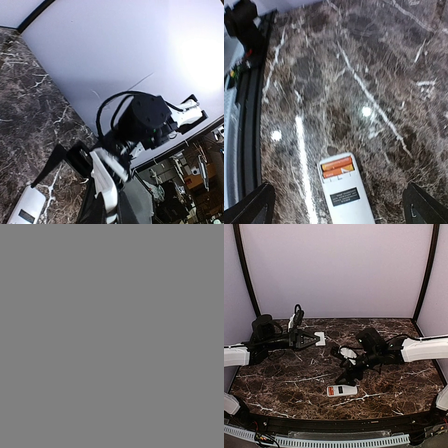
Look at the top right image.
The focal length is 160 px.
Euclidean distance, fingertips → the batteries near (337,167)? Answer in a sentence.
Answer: The straight-line distance between the gripper tips and the batteries near (337,167) is 12.1 centimetres.
